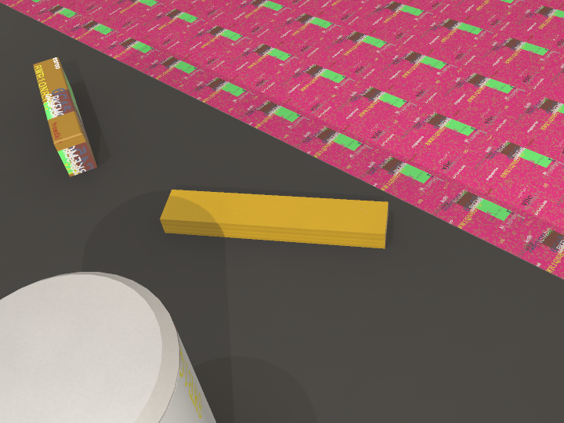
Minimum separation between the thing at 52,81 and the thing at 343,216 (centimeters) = 7
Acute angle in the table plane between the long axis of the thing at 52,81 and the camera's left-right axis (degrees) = 67
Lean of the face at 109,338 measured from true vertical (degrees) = 90
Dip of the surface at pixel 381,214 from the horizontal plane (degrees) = 0
